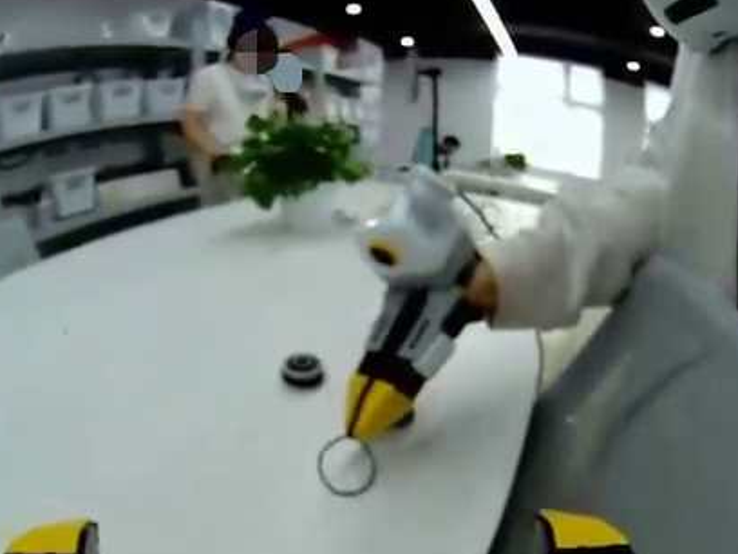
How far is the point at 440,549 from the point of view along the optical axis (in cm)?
20.2

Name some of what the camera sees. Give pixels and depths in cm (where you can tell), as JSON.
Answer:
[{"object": "ring", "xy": [346, 466]}, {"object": "potted plant", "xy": [293, 163], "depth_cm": 86.7}]

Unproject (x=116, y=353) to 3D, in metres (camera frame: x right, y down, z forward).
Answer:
(-0.310, 0.086, 0.394)

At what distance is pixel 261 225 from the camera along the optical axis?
1.043m

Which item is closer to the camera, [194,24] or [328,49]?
[194,24]

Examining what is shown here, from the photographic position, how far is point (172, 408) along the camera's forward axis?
1.030 feet

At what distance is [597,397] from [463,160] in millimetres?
5400

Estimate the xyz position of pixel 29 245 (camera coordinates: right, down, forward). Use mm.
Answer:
(-1048, -160, 865)

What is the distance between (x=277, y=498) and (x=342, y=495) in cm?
4.8

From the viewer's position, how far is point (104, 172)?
2266 mm

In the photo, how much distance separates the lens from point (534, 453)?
30.9 centimetres

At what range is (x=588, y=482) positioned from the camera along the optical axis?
8.57 inches

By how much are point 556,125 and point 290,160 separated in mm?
4936

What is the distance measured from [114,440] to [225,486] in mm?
122

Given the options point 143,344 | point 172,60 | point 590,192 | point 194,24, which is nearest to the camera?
point 590,192

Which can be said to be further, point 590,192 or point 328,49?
point 328,49

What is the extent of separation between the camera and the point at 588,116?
14.029ft

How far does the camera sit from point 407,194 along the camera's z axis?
0.269 meters
